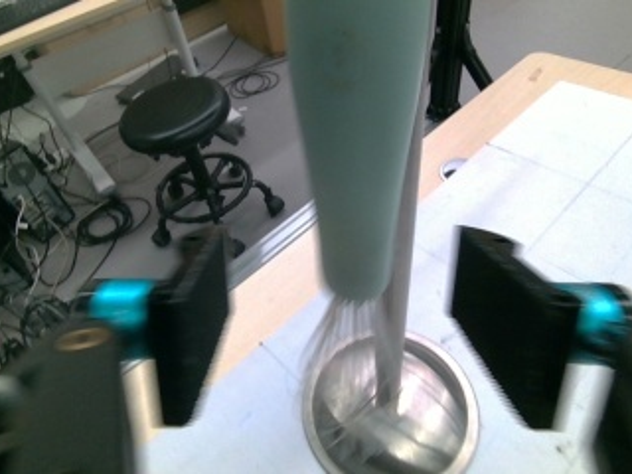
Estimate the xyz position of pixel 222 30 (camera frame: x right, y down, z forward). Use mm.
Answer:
(-559, -1226, 2518)

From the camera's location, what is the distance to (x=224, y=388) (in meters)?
0.401

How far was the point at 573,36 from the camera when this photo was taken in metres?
1.986

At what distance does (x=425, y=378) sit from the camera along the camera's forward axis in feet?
1.252

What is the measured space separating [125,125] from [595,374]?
1.140m

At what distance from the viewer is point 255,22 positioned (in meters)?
2.172

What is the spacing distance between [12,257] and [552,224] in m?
1.505

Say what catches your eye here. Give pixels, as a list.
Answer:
- green handle (360, 149)

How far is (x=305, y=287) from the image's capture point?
46.8 cm

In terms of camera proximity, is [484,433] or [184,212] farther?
[184,212]

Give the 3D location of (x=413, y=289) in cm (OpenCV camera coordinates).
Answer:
(10.1, 5.4, 45.0)

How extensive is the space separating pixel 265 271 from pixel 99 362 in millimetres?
441

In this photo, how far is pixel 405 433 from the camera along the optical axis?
0.352 metres

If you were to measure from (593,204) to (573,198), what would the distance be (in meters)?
0.021

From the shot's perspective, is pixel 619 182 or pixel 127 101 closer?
pixel 619 182

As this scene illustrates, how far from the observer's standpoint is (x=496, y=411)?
36.2cm

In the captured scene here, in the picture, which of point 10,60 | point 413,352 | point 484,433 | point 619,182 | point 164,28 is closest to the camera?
point 484,433

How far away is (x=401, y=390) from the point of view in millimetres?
376
